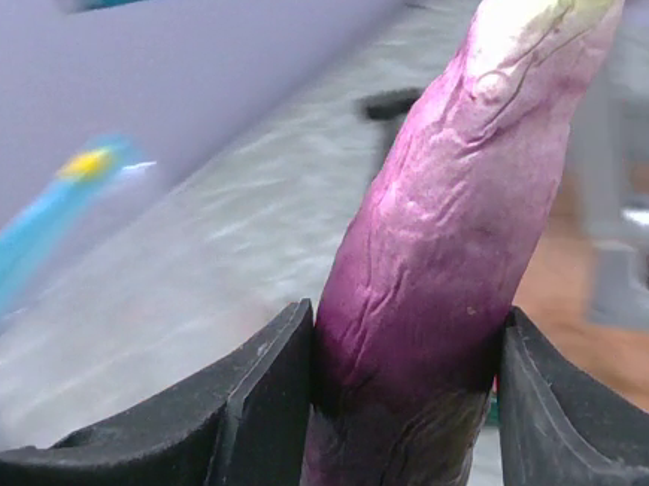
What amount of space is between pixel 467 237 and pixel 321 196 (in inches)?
21.37

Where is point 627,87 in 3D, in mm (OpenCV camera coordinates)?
(290, -150, 583)

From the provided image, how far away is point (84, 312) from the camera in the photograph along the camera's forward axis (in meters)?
0.682

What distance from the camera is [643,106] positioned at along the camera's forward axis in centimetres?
55.5

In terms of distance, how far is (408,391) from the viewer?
4.93 inches

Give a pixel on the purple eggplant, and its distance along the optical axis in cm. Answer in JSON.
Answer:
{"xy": [458, 212], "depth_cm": 11.3}

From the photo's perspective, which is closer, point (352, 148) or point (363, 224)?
point (363, 224)

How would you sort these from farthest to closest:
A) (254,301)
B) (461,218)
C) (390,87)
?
(390,87) → (254,301) → (461,218)

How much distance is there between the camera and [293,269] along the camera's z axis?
0.597 m

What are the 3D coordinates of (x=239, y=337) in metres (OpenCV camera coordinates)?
(-0.069, 0.080, 0.568)

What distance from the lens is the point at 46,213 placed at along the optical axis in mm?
278

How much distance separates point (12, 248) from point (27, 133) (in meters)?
0.477

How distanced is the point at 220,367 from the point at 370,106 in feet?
2.027

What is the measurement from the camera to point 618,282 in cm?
42.9

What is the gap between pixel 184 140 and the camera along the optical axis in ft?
2.645

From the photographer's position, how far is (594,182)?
37.4 cm

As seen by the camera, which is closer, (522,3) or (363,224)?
(522,3)

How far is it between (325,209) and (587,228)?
0.963 feet
